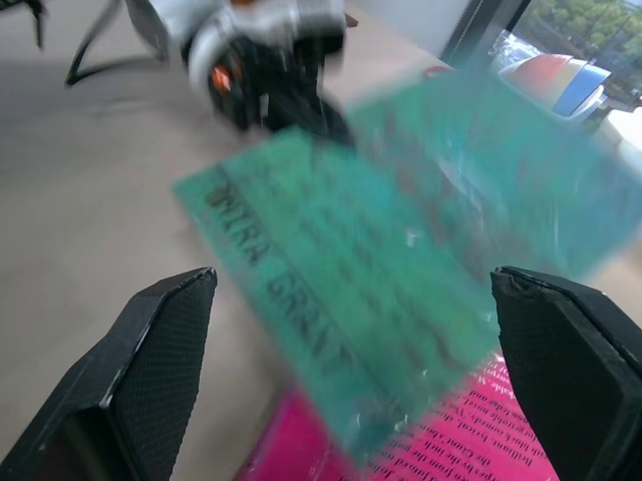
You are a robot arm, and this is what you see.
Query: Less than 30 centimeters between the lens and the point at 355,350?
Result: yep
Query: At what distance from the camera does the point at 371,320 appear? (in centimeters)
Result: 17.8 centimeters
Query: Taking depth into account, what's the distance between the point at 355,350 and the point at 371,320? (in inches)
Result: 0.6 inches
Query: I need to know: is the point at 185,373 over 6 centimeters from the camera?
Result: yep
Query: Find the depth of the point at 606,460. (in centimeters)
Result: 6.2 centimeters
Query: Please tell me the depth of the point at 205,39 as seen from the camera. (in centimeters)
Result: 24.0 centimeters
